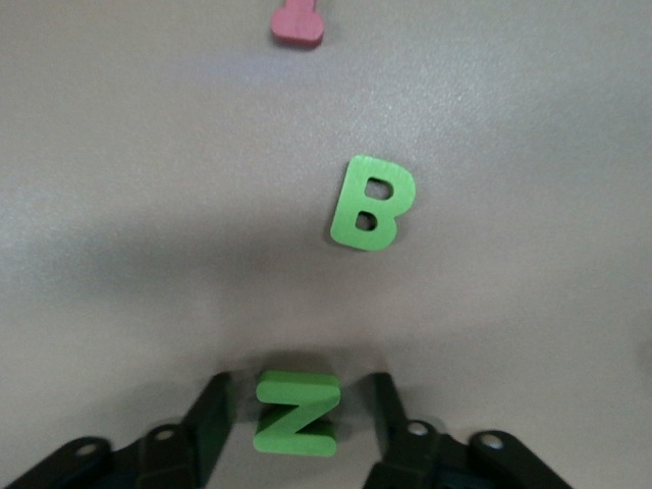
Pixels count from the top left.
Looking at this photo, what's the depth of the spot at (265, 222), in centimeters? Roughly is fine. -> 14 cm
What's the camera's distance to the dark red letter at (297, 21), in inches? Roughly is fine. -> 5 in
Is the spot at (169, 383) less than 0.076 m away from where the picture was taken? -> no
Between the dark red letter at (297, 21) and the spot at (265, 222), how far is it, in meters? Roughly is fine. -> 0.07 m
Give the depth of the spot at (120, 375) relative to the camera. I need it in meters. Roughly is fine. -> 0.15 m
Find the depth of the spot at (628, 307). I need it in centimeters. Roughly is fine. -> 15 cm
